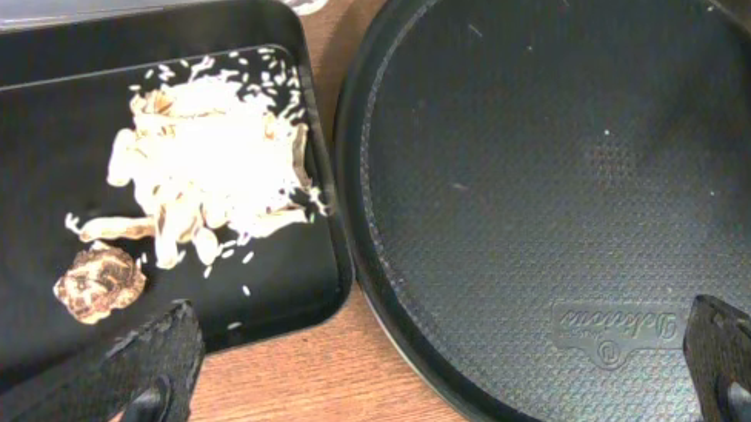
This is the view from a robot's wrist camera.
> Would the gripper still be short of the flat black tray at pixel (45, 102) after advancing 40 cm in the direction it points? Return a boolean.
False
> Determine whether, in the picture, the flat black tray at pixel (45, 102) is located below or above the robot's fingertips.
Above
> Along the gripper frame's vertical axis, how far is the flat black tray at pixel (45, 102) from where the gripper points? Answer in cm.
3.1 cm down
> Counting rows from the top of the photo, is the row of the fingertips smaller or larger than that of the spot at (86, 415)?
Smaller
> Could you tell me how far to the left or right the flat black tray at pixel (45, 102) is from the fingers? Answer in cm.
23.6 cm left
